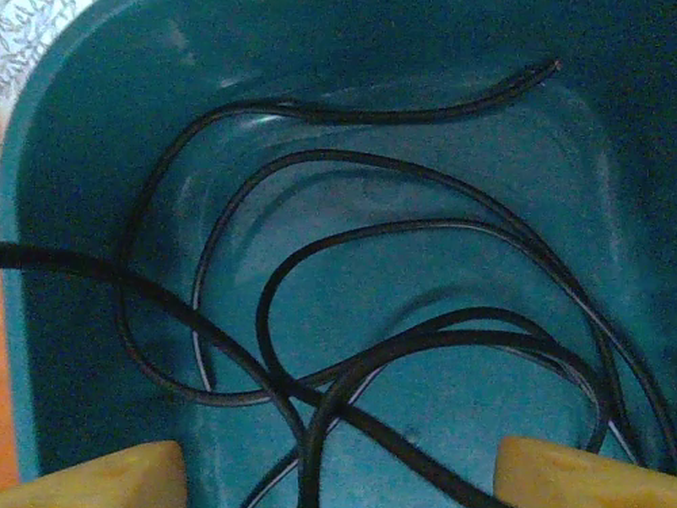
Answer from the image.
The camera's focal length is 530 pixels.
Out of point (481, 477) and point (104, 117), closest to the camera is point (104, 117).
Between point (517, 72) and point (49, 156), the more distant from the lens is point (517, 72).
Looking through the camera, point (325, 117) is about 0.161 m away.
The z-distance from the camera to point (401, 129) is 0.163 m.
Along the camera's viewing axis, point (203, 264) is 0.171 m out.
